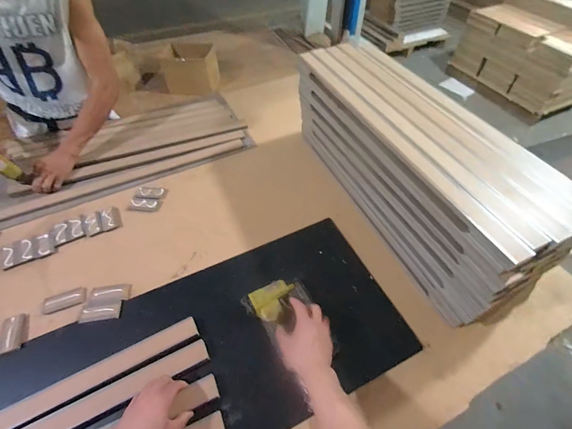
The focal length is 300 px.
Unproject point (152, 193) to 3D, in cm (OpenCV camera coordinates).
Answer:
(-38.2, -6.0, 86.3)

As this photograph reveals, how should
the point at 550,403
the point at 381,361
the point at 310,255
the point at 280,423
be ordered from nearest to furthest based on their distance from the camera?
the point at 280,423, the point at 381,361, the point at 310,255, the point at 550,403

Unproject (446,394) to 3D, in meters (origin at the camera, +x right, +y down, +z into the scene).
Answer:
(0.304, 0.339, 0.570)

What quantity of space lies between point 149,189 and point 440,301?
79.1cm

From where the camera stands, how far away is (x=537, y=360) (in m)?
1.32

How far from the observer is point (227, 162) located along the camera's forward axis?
3.141 feet

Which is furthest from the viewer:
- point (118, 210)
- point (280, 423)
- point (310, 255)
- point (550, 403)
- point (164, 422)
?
point (550, 403)

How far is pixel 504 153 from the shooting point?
1.921 feet

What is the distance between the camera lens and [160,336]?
611 millimetres

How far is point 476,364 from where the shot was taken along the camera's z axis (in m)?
0.59

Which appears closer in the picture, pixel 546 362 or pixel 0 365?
pixel 0 365

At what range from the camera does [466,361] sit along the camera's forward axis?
59.4 centimetres

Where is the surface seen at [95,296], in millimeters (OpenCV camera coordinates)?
(-421, 181, 667)

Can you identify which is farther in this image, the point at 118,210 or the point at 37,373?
the point at 118,210

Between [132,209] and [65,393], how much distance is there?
0.43m

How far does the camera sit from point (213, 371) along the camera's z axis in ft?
1.92

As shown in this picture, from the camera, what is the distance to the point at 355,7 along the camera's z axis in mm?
1990

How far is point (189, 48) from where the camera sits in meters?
1.95

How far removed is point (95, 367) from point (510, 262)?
73.5 centimetres

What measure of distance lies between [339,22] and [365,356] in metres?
2.22

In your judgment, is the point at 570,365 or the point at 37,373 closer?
the point at 37,373

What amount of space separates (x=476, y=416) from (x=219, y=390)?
126.0cm

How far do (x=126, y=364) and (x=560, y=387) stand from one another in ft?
5.49
